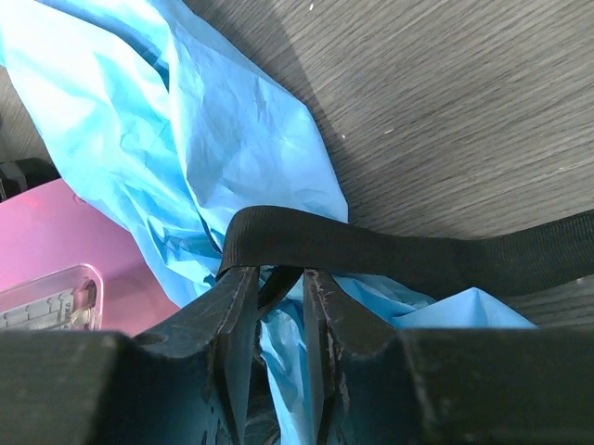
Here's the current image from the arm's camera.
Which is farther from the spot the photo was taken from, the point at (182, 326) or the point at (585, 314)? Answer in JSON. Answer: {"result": "point at (585, 314)"}
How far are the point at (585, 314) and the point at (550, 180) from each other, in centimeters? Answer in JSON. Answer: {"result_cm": 5.3}
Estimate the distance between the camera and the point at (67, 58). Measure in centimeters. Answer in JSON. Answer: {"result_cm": 16.7}
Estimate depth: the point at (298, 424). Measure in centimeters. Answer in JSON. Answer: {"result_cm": 14.9}
